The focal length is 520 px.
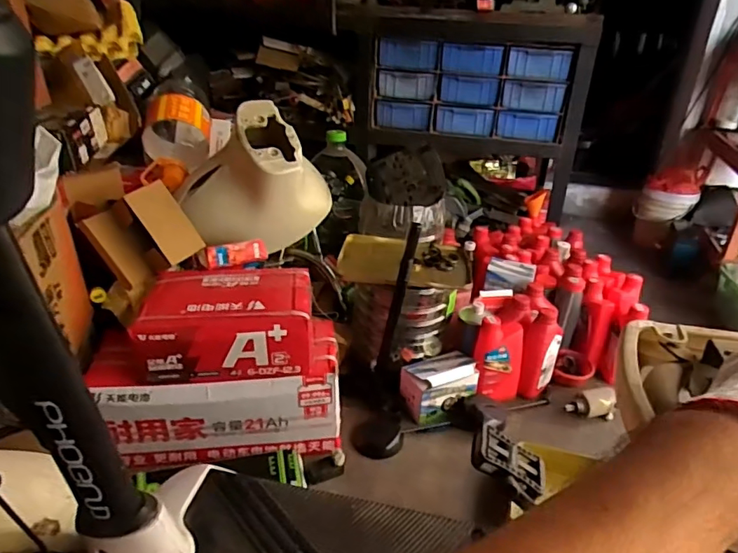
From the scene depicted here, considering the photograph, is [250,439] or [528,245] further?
[528,245]

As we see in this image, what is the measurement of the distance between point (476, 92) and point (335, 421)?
1.283 metres

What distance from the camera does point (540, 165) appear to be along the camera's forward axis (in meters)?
2.427

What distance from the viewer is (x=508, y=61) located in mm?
1744

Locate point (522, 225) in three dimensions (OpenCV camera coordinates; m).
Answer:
(0.538, -0.180, 1.797)

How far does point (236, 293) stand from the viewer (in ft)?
3.381

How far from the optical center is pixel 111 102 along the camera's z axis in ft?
4.010

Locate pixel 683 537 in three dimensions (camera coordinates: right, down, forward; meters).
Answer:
(0.113, 0.094, 0.182)

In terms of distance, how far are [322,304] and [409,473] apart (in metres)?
0.498

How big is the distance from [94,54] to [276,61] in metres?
0.761

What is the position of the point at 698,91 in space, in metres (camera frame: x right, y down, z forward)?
(1.453, -0.817, 2.241)

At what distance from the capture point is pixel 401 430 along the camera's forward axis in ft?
3.811

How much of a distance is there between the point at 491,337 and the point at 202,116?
0.921 meters

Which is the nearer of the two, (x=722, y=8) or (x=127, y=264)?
(x=127, y=264)

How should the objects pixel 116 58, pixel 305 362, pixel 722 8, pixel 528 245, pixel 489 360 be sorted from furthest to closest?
pixel 722 8, pixel 528 245, pixel 116 58, pixel 489 360, pixel 305 362

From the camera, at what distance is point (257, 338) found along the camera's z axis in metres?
0.958

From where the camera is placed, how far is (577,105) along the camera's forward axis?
1.748 metres

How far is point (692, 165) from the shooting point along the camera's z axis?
228.1 cm

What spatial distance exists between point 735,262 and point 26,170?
200.9 cm

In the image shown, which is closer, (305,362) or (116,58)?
(305,362)

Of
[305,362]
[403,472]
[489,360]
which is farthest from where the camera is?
[489,360]

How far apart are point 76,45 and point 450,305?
1143 mm

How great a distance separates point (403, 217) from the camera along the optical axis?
1.425 meters
